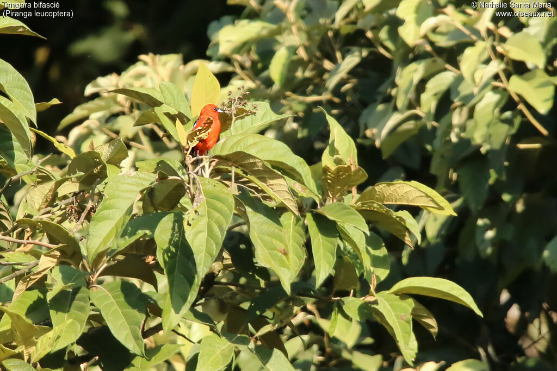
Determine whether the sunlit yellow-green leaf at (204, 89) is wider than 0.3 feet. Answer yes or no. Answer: no
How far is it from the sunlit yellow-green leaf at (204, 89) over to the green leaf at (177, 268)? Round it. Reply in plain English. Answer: 1 foot or so.
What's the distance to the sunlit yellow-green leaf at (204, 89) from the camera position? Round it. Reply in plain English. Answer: It's 4 feet away.
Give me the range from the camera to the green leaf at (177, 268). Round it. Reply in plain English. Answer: It's roughly 4 feet from the lens.
